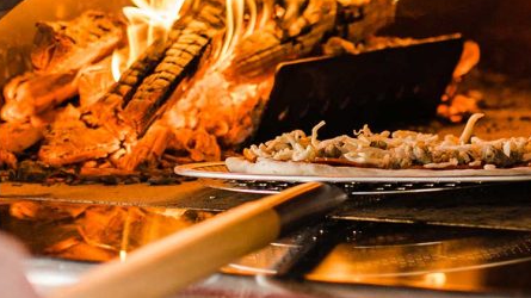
1. How far is the charred firewood located at (x=133, y=95) from me, looking through this camera? Reply in plain English.
The camera sees the charred firewood located at (x=133, y=95) at a depth of 1.76 metres.
2. Judging from the image, how far is the charred firewood located at (x=133, y=95) from the point at (x=204, y=35)? Reply in plain English.
The distance of the charred firewood located at (x=133, y=95) from the point at (x=204, y=35) is about 0.08 metres.
3. Tell me the distance from the camera to the pizza located at (x=401, y=151). Reply in plain English.
From the lens, the pizza located at (x=401, y=151) is about 1.59 metres away.
4. Please tell me the depth of the point at (x=209, y=132) as seen from the camera. Reply in plain English.
The depth of the point at (x=209, y=132) is 1.77 metres.
